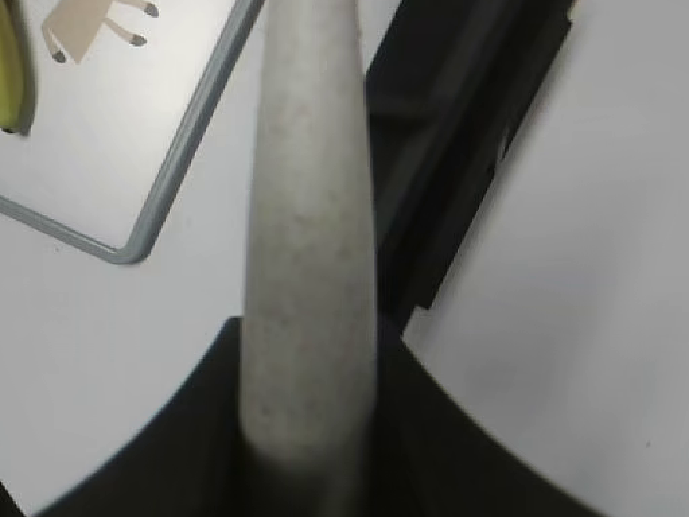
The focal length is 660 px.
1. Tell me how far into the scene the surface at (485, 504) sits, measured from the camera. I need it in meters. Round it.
Depth: 0.07 m.
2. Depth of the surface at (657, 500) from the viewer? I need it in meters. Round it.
Its depth is about 0.35 m.
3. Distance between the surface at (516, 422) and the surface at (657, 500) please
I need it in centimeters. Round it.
approx 8 cm
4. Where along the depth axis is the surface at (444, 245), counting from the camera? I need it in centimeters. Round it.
That's 33 cm.
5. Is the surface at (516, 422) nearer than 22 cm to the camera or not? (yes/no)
no
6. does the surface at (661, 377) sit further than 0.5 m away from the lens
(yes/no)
no
